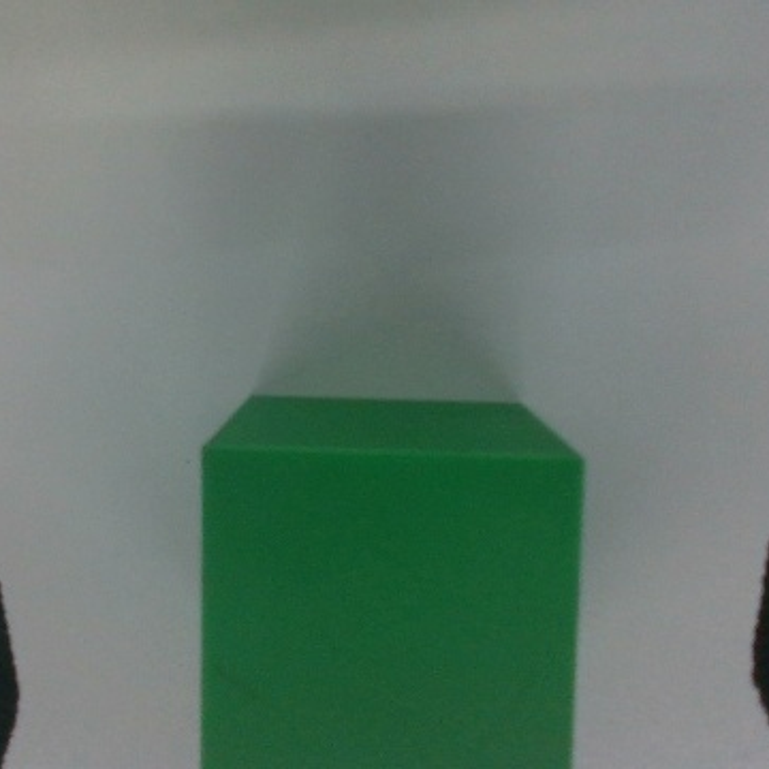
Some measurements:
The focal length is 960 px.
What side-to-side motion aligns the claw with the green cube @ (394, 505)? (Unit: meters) 0.003 right
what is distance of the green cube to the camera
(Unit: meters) 0.134
